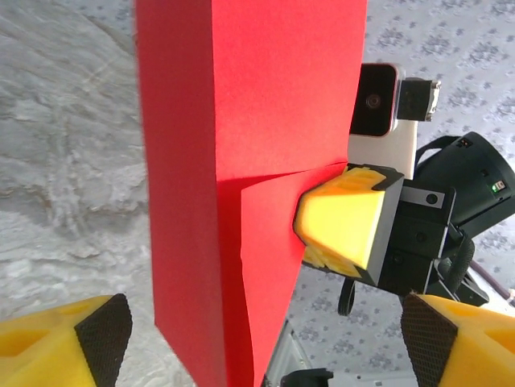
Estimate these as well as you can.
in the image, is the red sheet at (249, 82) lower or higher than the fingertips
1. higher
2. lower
1
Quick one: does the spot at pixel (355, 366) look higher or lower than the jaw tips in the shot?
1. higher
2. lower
2
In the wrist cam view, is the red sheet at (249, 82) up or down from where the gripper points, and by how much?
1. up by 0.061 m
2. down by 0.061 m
1
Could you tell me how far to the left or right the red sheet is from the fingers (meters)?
Left by 0.005 m
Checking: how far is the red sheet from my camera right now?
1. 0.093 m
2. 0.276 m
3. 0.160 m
1
